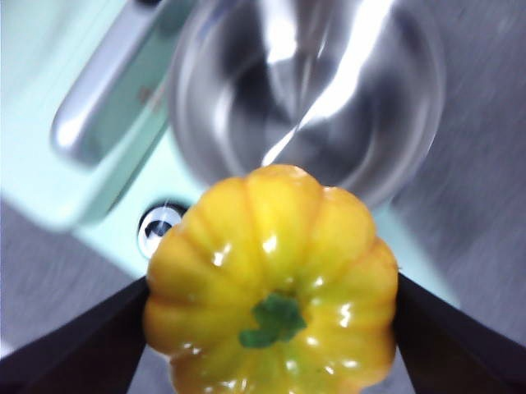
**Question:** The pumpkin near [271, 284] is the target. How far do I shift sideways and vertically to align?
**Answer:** Left: 0.001 m, up: 0.017 m.

